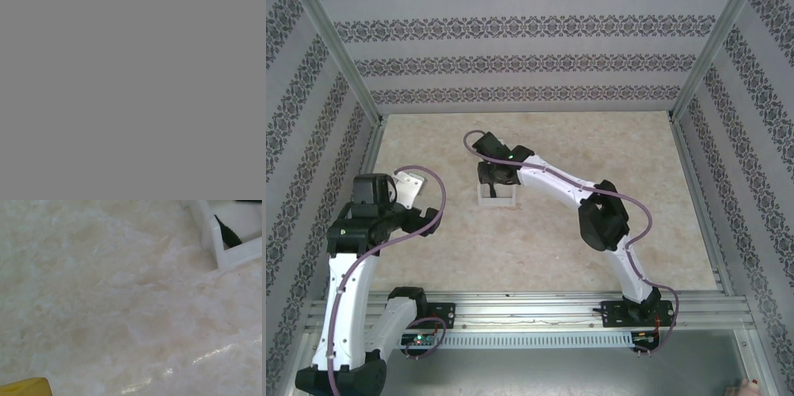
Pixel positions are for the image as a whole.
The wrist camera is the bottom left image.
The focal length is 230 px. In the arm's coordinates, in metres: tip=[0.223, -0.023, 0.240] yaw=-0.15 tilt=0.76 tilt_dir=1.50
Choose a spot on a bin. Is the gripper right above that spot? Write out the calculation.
Bin: pixel (254, 242)
Spot straight below the gripper: (174, 382)
Offset right in the image: about 0.116 m
Offset up in the image: about 0.185 m
Image right, in the arm's axes = (cos(yaw), sin(yaw)) = (cos(-0.15), sin(-0.15)) = (0.989, -0.149)
Image up, in the arm's axes = (-sin(yaw), cos(yaw)) = (0.149, 0.989)
Move = offset right * image right + offset up * image up = 0.116 * (0.989, -0.149) + 0.185 * (0.149, 0.989) = (0.142, 0.166) m
New position = tip + move = (0.223, -0.023) + (0.142, 0.166) = (0.365, 0.143) m
Length of the move = sqrt(0.142^2 + 0.166^2) = 0.218 m
Lined up (within 0.02 m)? 0.218 >= 0.02, so no
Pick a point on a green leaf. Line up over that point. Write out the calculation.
Green leaf: pixel (227, 231)
Spot straight below the gripper: (174, 382)
Offset right in the image: about 0.087 m
Offset up in the image: about 0.223 m
Image right, in the arm's axes = (cos(yaw), sin(yaw)) = (cos(-0.15), sin(-0.15)) = (0.989, -0.149)
Image up, in the arm's axes = (-sin(yaw), cos(yaw)) = (0.149, 0.989)
Move = offset right * image right + offset up * image up = 0.087 * (0.989, -0.149) + 0.223 * (0.149, 0.989) = (0.119, 0.208) m
New position = tip + move = (0.223, -0.023) + (0.119, 0.208) = (0.342, 0.185) m
Length of the move = sqrt(0.119^2 + 0.208^2) = 0.240 m
Lined up already (within 0.02 m)? 0.240 >= 0.02, so no
